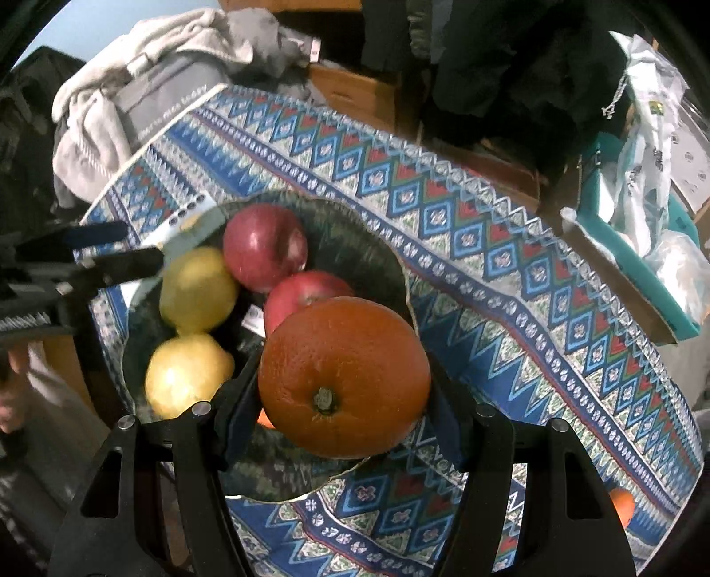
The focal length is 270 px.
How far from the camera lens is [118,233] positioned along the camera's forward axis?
15.3 cm

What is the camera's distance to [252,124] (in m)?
0.31

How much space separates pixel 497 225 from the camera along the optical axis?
0.22 m

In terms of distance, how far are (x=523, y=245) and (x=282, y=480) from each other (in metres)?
0.28

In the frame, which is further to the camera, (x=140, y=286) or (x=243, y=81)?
(x=243, y=81)

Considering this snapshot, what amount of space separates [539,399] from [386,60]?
561 mm

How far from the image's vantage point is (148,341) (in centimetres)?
19.9

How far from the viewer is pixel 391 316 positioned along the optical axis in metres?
0.10

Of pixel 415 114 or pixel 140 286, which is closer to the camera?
pixel 140 286

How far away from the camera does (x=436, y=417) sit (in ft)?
0.28

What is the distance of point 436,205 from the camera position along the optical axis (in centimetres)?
23.3

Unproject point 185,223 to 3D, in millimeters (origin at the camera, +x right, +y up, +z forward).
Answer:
(-183, 74, 274)

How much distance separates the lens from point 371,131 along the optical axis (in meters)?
0.26

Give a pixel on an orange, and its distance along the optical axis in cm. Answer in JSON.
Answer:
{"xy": [344, 377], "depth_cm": 8.3}

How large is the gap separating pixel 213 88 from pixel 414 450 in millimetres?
596

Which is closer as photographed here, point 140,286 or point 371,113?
point 140,286

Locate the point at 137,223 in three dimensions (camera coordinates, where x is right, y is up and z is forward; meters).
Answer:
(-0.288, 0.090, 0.297)

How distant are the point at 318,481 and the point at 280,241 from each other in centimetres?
16.0
